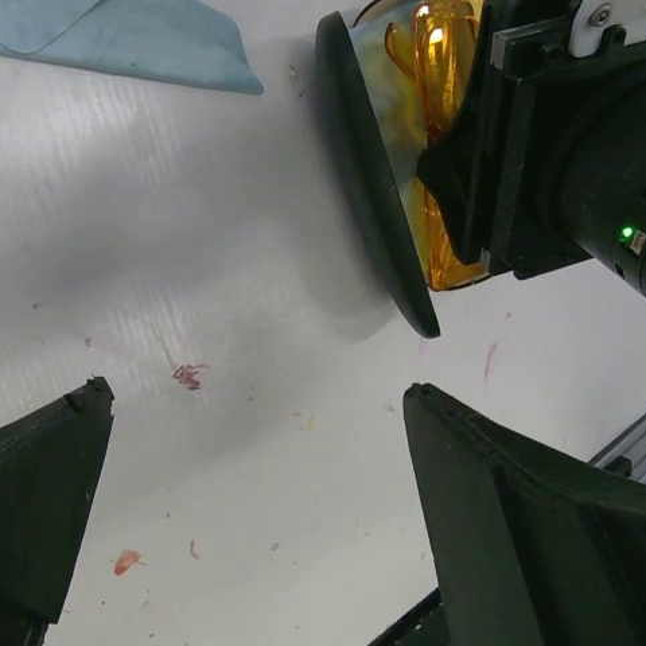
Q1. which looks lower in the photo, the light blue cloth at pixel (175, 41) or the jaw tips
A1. the jaw tips

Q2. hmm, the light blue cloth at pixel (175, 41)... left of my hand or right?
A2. left

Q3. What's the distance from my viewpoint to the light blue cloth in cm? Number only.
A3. 21.5

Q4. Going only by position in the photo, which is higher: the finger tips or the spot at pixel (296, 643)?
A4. the finger tips

